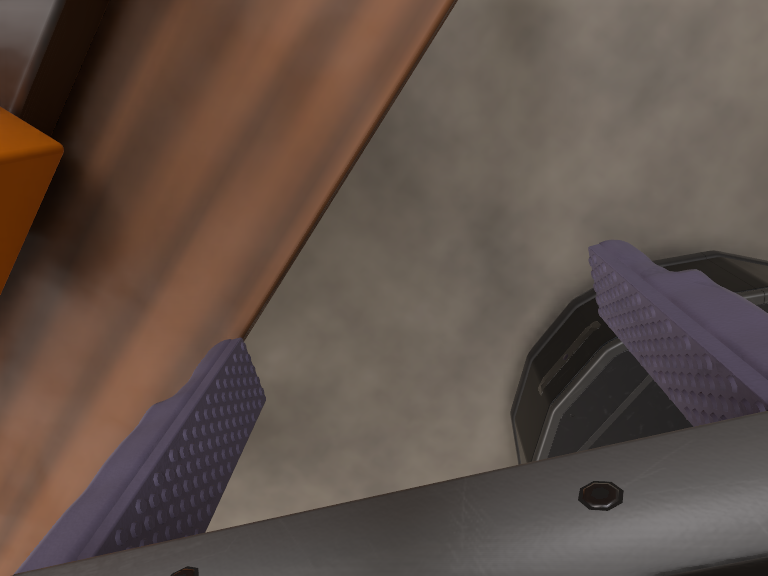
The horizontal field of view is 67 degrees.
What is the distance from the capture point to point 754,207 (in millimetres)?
955

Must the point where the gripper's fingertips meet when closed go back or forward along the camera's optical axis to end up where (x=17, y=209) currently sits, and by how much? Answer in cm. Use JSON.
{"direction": "back", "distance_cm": 3.6}

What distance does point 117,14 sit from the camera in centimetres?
16.4

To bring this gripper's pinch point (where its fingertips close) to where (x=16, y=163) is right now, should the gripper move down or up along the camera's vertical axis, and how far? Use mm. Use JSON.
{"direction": "up", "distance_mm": 41}

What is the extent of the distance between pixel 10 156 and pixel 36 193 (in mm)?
21

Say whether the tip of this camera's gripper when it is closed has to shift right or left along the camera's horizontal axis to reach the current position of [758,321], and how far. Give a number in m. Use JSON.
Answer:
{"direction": "right", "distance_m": 0.059}

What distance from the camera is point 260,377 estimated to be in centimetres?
110.9

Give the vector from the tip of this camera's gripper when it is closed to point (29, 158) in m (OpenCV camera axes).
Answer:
(-0.096, -0.044, -0.045)

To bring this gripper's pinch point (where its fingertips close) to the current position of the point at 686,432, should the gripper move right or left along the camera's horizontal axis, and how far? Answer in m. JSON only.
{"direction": "right", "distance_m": 0.025}

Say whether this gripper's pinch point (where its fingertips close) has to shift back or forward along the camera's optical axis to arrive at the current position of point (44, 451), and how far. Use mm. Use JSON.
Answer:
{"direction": "forward", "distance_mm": 30}

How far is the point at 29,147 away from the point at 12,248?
0.033m

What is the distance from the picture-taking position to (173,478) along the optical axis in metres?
0.128

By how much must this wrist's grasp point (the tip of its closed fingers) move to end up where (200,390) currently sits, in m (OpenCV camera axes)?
(-0.060, 0.015, -0.030)

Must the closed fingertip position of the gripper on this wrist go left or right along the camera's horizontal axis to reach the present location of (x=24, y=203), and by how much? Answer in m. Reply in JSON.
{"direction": "left", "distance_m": 0.104}

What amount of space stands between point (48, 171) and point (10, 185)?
0.014 m

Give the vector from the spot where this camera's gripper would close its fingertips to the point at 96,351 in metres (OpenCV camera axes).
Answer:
(-0.109, 0.009, 0.015)

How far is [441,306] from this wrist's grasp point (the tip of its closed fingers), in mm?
862

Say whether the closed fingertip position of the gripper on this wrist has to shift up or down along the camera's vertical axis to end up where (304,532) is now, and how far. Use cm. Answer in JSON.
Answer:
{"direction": "down", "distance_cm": 1.8}

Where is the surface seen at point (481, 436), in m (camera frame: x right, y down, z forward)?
(0.189, 0.287, 1.126)

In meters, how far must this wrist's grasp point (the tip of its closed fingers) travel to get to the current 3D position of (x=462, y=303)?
0.862
